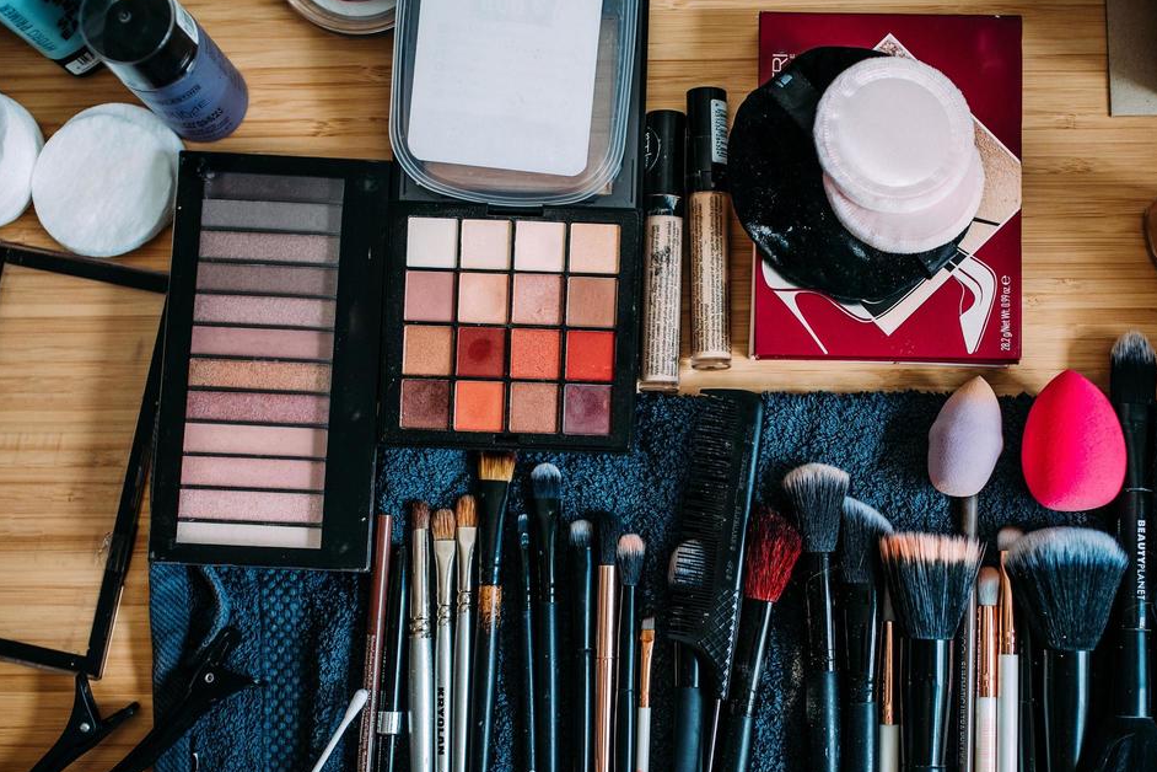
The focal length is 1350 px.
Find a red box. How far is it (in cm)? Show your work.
Pixel: (988, 247)
Opposite edges: (897, 359), (937, 16)
Apparent size = sqrt((937 - 897)**2 + (359 - 16)**2) = 345 px
Real size ~ 14.0 cm
Depth = focal length * real size / apparent size = 1350 * 14.0 / 345 = 54.8 cm
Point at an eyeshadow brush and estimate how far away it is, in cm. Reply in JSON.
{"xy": [822, 689], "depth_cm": 52.2}
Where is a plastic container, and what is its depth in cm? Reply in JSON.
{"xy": [507, 58], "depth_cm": 53.4}
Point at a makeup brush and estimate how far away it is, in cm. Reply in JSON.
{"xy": [741, 734], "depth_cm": 52.1}
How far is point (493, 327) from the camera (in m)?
0.542
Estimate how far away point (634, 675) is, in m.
0.533
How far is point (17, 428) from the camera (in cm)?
56.3
